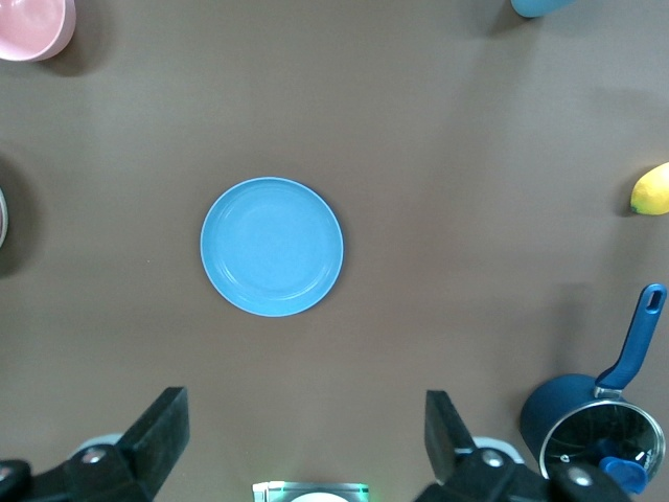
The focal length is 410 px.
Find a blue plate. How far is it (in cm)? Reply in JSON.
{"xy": [270, 241], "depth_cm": 58.4}
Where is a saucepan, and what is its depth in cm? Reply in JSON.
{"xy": [577, 418], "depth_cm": 56.7}
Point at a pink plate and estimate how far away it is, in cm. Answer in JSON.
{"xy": [36, 26], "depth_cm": 51.7}
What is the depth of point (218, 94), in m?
0.54
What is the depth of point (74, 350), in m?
0.63
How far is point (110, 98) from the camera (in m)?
0.55
